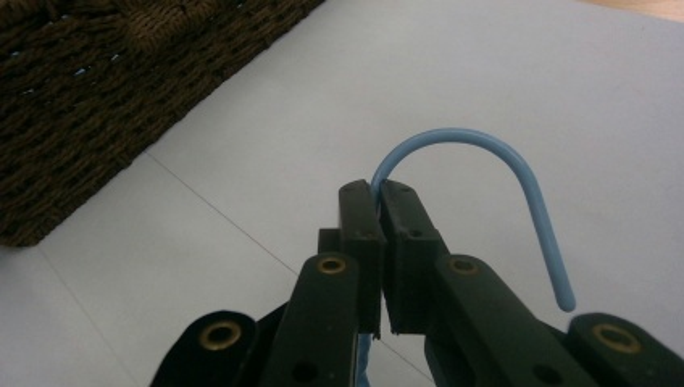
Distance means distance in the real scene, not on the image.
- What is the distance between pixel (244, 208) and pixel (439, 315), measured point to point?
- 17.1 cm
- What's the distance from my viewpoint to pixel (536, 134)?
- 21.6 cm
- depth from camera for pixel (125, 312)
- 19.8 cm
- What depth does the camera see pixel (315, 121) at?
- 25.2 cm
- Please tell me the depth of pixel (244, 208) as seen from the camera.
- 22.2 cm
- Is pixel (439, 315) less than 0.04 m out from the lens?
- No
